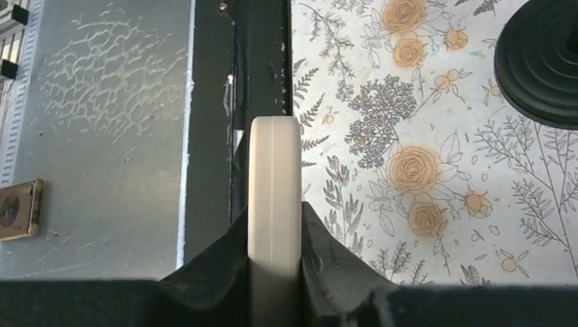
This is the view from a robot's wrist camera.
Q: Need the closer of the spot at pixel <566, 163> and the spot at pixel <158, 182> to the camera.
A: the spot at pixel <566, 163>
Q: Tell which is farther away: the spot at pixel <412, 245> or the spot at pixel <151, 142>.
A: the spot at pixel <151, 142>
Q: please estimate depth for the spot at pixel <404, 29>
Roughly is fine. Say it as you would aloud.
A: thirty-eight centimetres
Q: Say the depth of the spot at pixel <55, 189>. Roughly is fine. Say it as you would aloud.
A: fifty-six centimetres
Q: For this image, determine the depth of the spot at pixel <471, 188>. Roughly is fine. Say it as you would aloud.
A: thirty-two centimetres
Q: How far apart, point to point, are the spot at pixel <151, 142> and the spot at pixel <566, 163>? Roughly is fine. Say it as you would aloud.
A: forty-one centimetres
